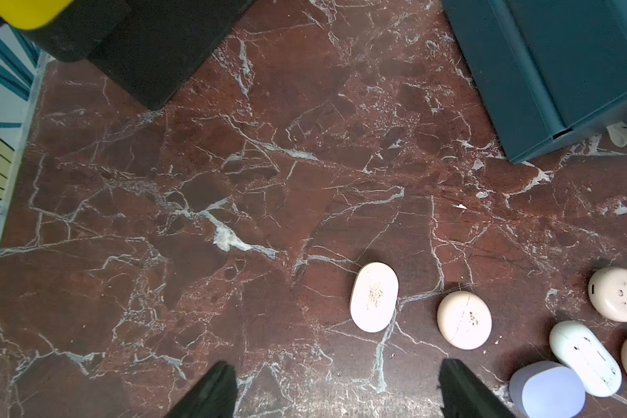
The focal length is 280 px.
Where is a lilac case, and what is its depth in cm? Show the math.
Pixel: (545, 386)
Edges: (514, 404), (580, 380)
Size in the image = sqrt((580 - 514)^2 + (404 - 380)^2) = 70 px
Real size ≈ 6.3 cm
Depth = focal length * real size / size in the image = 280 * 6.3 / 70 = 25.2 cm
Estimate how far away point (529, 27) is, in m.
0.231
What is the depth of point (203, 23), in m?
0.279
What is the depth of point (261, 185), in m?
0.295
